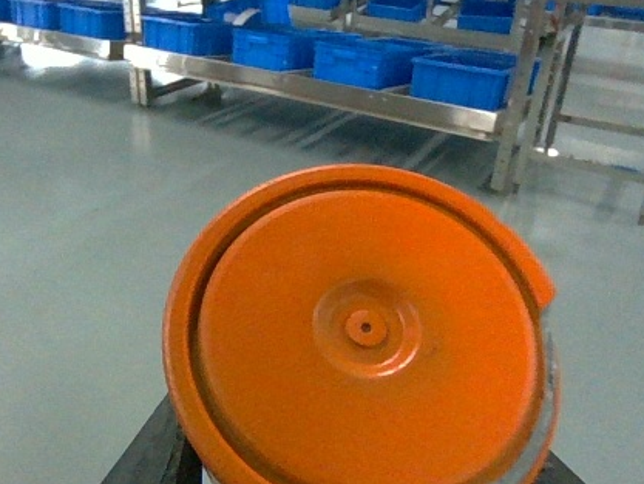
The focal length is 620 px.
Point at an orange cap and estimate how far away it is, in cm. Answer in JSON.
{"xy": [354, 351], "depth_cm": 6.7}
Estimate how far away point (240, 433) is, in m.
0.07
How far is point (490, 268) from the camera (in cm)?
6.8
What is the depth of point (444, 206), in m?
0.07
